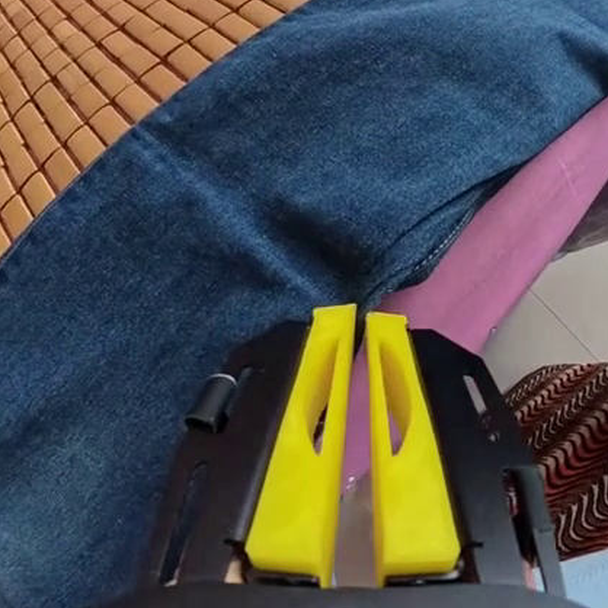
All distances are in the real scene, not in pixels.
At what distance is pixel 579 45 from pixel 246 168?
355mm

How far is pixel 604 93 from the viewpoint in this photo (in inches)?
12.23

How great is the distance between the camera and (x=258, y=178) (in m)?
0.305

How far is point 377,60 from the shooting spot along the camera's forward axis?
0.313 metres

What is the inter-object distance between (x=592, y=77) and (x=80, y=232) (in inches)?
19.28

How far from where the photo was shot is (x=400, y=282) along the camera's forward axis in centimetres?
29.4

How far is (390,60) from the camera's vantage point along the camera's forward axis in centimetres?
31.3

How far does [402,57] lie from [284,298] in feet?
0.761

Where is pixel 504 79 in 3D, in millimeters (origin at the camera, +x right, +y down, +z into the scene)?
(172, -203, 305)

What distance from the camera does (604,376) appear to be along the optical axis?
551mm

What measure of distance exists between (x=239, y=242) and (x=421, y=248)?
134 mm

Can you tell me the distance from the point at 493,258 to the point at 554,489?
0.331m

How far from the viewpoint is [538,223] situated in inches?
12.70

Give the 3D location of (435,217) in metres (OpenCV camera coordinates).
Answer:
(0.099, -0.066, 0.297)

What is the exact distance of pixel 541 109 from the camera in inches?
11.89

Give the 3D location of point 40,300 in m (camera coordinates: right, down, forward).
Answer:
(-0.216, -0.003, 0.301)

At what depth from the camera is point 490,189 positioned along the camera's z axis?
303mm

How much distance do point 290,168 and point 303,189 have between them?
21 mm
